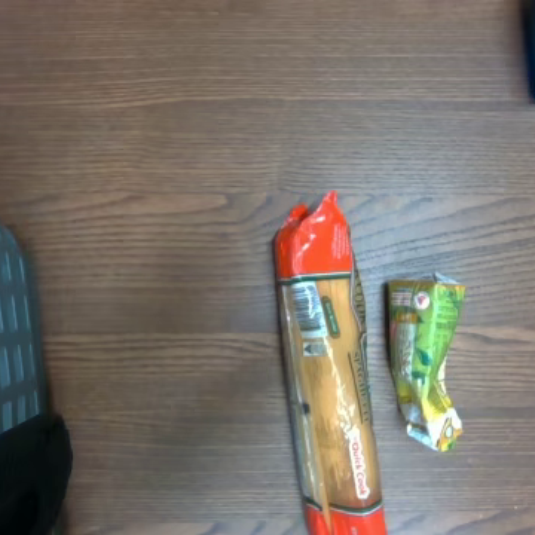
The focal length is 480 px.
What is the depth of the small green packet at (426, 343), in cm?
37.9
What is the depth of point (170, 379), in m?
0.416
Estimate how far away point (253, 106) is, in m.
0.439
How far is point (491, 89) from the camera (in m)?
0.456
